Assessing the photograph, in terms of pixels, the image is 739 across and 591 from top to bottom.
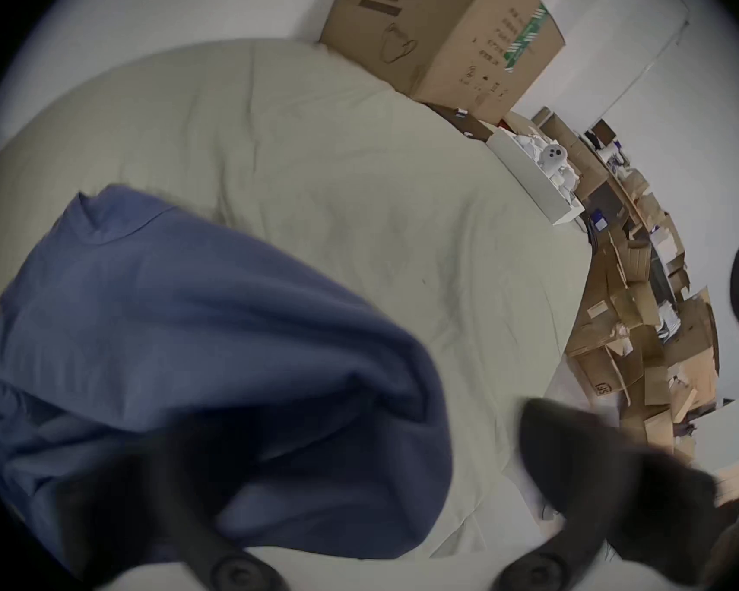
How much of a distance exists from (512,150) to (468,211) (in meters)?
0.36

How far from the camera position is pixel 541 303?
28.6 cm

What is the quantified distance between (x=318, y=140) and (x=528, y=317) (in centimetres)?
33.9

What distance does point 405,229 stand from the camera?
240mm

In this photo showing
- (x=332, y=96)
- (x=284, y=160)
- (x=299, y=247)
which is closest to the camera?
(x=299, y=247)

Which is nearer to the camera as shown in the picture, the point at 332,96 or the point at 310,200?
the point at 310,200

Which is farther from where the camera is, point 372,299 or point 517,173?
point 517,173

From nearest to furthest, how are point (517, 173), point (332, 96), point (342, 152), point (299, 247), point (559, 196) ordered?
point (299, 247) < point (342, 152) < point (332, 96) < point (559, 196) < point (517, 173)

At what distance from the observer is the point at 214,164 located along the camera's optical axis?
19.1 centimetres

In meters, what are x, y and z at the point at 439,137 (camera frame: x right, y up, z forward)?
(0.131, 0.307, 0.399)

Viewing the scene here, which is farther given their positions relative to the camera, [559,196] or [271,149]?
[559,196]

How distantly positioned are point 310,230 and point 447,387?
0.17 metres

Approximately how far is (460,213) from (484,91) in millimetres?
625

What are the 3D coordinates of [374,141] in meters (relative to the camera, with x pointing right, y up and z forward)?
(0.004, 0.215, 0.300)

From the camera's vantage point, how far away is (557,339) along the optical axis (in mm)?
271

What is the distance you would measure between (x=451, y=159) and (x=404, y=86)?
0.33 m

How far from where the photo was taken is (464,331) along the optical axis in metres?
0.21

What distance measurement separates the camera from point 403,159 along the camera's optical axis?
30.5 cm

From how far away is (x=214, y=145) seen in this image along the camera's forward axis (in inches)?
7.90

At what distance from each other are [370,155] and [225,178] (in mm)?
176

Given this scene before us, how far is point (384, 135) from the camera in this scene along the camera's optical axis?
12.57 inches

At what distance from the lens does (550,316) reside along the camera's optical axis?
0.931 ft

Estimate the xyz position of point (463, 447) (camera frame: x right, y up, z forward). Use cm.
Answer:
(7.3, -12.2, 16.3)
